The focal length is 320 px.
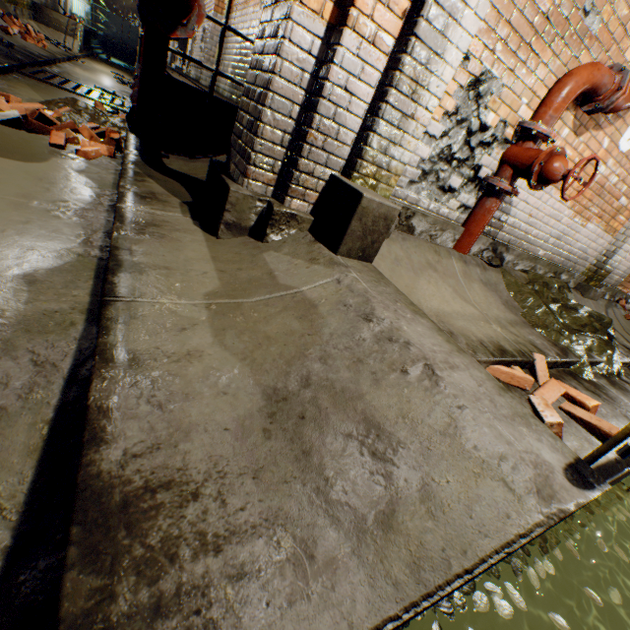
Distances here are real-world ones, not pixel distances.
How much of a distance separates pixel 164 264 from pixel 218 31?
7273mm

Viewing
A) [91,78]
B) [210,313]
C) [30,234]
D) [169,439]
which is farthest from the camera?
[91,78]

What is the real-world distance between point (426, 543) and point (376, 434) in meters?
0.36

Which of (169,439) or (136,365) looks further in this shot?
(136,365)

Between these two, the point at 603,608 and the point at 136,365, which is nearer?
the point at 136,365

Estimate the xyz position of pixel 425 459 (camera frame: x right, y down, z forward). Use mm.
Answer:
(396, 516, 1127)

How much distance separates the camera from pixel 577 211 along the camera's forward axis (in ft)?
13.4

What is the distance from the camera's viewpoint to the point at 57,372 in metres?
1.30

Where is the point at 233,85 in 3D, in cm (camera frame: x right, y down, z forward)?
(-140, -397, 544)

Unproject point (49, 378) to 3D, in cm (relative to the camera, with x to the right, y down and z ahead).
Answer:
(-107, 26, 127)

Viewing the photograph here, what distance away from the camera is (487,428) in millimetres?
1186

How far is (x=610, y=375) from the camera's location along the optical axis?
3445 mm

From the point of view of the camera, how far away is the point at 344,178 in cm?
235

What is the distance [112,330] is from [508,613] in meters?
3.05

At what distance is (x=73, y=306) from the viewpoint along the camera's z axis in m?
1.53

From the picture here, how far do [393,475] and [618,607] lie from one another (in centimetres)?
1067

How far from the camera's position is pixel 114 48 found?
22.1 meters

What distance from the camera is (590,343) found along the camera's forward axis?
3.55 metres

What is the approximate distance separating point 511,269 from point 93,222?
14.6 ft

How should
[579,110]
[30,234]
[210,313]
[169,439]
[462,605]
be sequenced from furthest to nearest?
1. [579,110]
2. [462,605]
3. [30,234]
4. [210,313]
5. [169,439]

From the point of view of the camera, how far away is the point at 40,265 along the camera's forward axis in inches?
66.2

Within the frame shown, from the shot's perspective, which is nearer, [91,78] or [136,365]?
[136,365]

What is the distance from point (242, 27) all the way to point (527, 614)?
11557 mm
